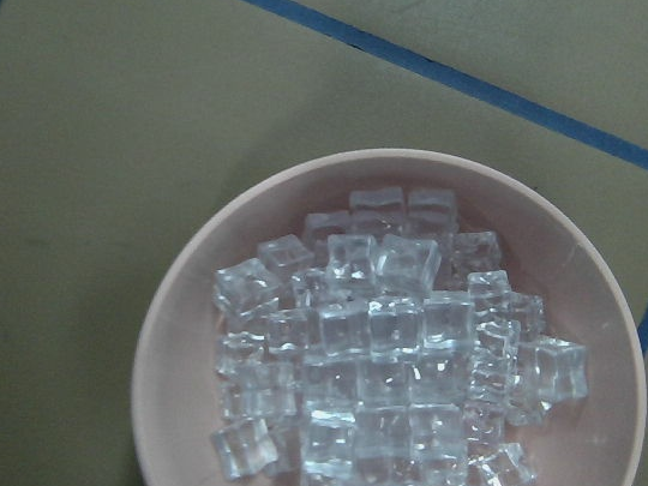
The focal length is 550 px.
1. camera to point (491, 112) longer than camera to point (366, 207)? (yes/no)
yes
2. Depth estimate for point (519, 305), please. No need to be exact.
26 centimetres
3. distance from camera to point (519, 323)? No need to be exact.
26 centimetres
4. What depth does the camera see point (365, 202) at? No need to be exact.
26 centimetres
